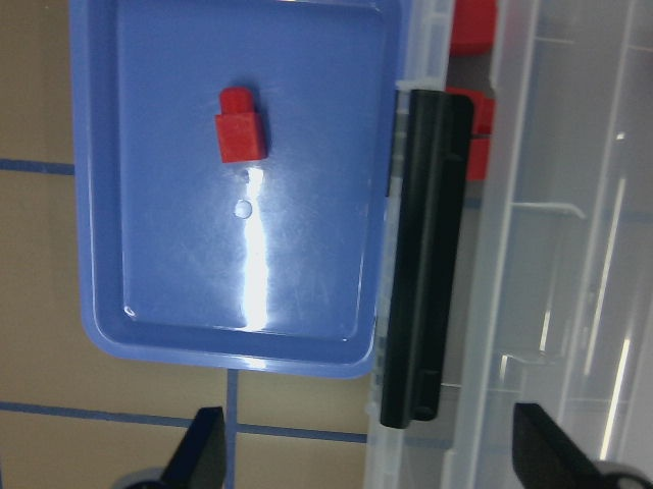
Measure longest side of the red block located at 239,126. A rough figure will do.
Answer: around 58 millimetres
Measure the width of the red block located at 239,126 from the image. A rough figure will do.
Answer: around 35 millimetres
depth from camera for the red block located at 239,126
A rough figure will do.
Answer: around 369 millimetres
